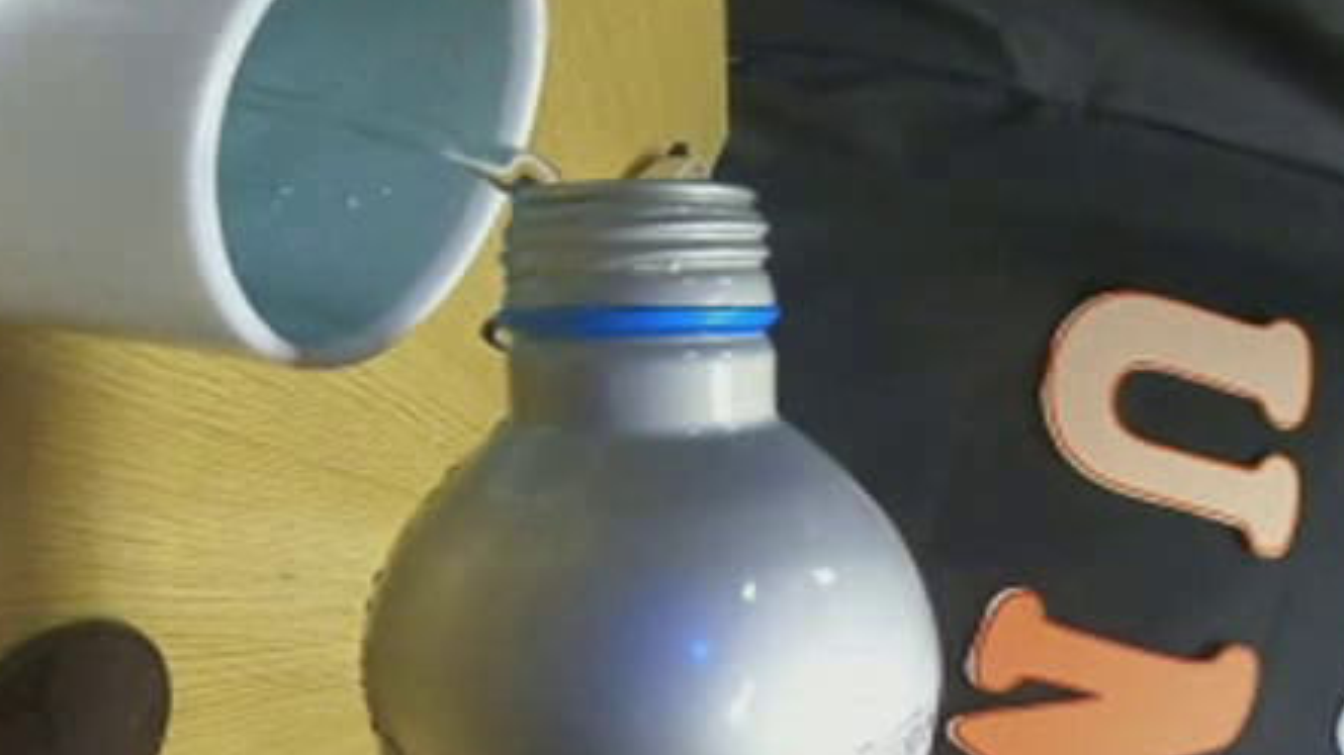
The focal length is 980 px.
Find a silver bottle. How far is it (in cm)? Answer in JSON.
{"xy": [656, 656], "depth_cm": 8.7}
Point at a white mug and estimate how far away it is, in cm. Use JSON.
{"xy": [116, 110], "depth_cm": 6.7}
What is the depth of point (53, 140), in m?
0.069
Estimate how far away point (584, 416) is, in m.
0.096
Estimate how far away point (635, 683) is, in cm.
8.7
